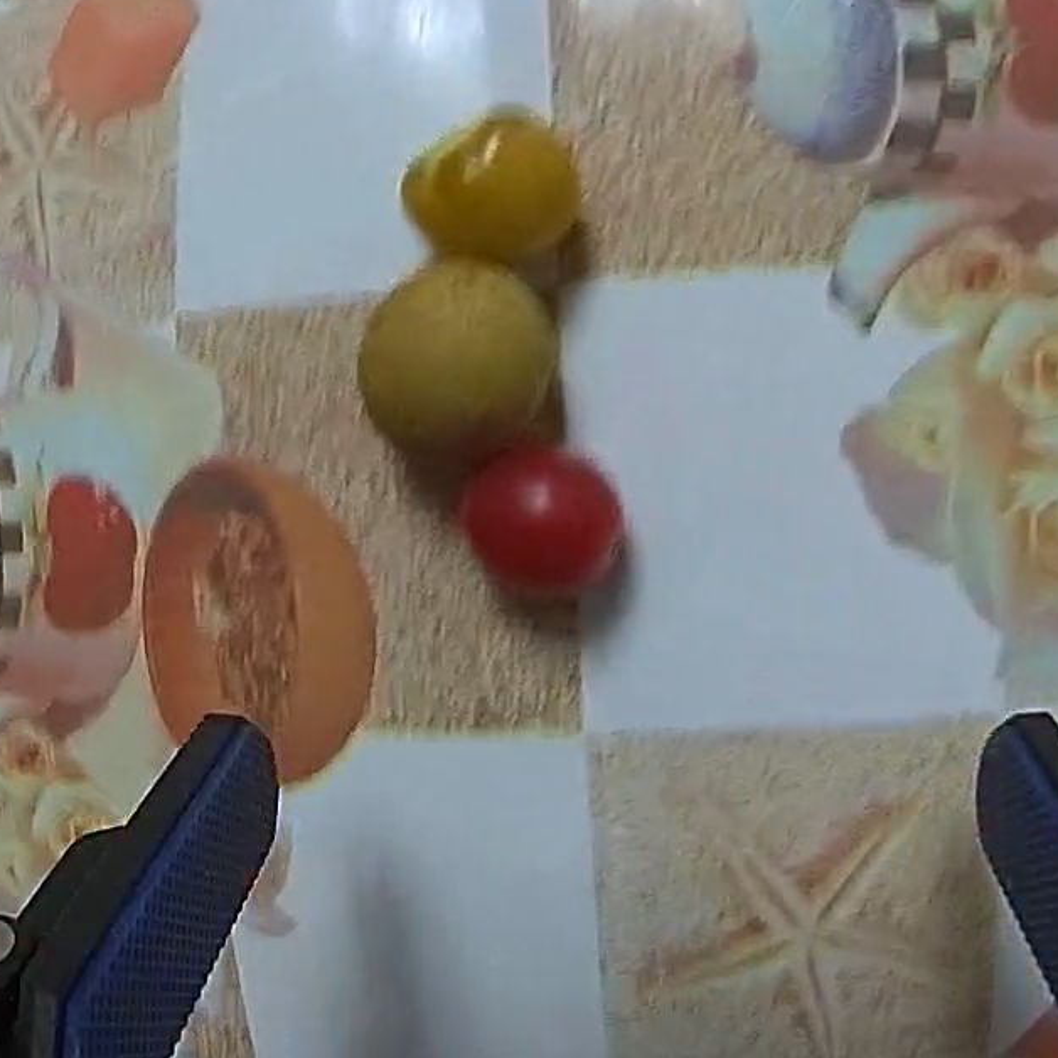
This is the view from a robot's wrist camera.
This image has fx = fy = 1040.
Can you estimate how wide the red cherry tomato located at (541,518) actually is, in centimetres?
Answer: 2.0 centimetres
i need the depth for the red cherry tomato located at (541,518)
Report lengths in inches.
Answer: 5.2 inches
